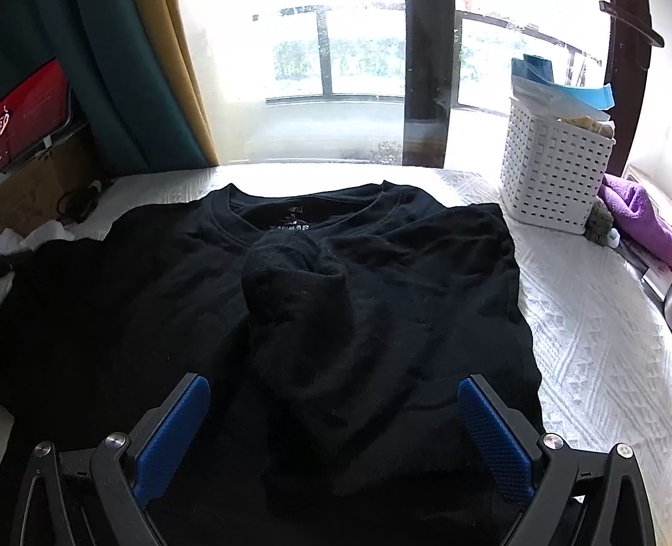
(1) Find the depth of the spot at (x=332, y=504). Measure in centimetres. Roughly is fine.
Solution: 9 cm from the camera.
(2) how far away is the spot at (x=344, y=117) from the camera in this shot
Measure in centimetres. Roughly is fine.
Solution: Roughly 41 cm from the viewpoint.
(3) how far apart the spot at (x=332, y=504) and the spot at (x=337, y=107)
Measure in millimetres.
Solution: Roughly 454 mm in a straight line.
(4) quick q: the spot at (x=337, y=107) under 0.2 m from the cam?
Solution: no
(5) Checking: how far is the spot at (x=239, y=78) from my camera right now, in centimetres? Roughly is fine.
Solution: 36 cm from the camera.
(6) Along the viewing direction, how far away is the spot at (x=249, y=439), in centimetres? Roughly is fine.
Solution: Estimated at 13 cm.
